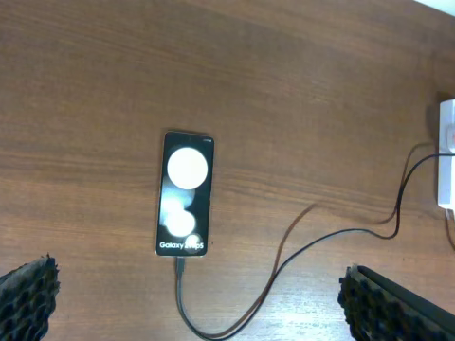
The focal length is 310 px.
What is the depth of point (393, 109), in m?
0.556
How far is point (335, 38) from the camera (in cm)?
52.5
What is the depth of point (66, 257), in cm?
36.9
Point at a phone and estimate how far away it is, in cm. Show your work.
Position in the image: (188, 155)
Opposite edges: (180, 256), (190, 132)
Size in pixels = √((190 - 180)² + (256 - 132)²) = 124 px
Real size ≈ 16.7 cm
Distance = focal length · real size / size in pixels = 310 · 16.7 / 124 = 41.8 cm
